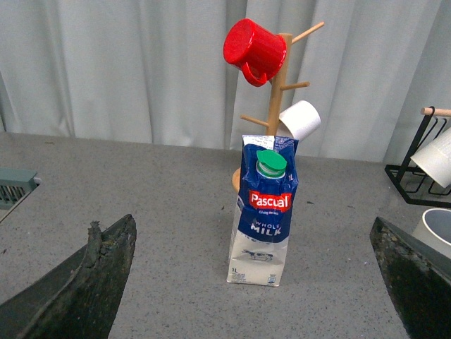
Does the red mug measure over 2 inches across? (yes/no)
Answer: yes
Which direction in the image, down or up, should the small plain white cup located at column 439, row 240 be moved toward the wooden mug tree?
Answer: up
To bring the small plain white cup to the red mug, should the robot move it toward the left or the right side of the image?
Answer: left
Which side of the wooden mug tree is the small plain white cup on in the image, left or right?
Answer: right
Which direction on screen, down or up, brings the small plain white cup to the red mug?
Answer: up
